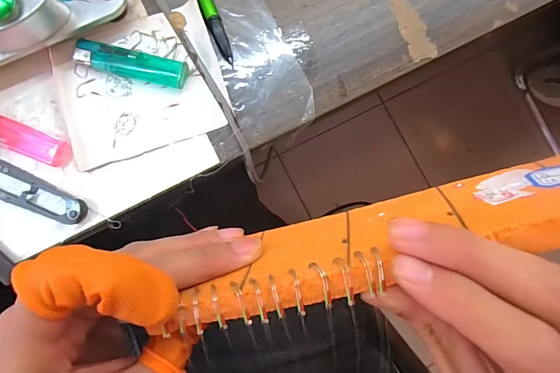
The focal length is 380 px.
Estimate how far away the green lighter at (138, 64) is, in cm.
26.3
